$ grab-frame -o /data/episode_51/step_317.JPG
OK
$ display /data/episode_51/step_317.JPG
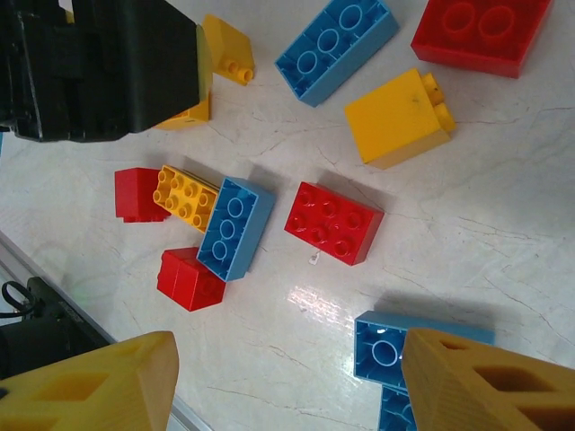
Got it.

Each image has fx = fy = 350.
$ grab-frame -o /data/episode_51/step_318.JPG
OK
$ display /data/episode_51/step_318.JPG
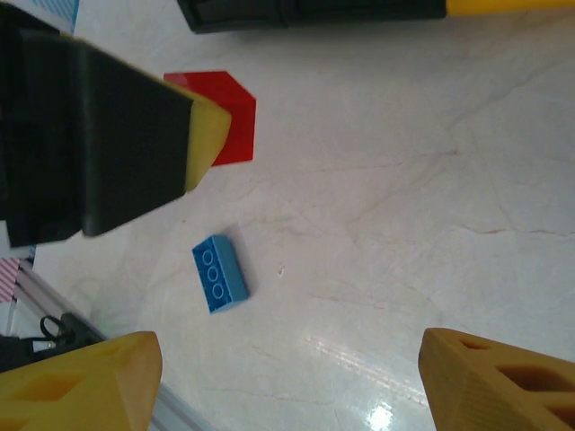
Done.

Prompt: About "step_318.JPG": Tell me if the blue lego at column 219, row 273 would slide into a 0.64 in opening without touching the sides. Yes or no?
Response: No.

